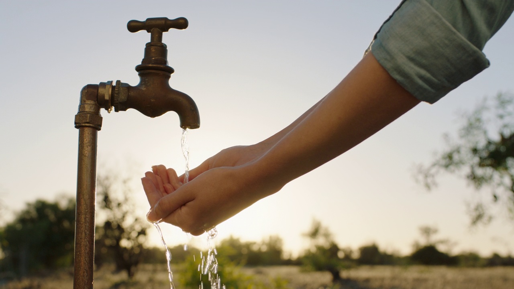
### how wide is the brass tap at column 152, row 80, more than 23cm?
nope

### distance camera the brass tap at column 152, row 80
Approximately 66.9cm.

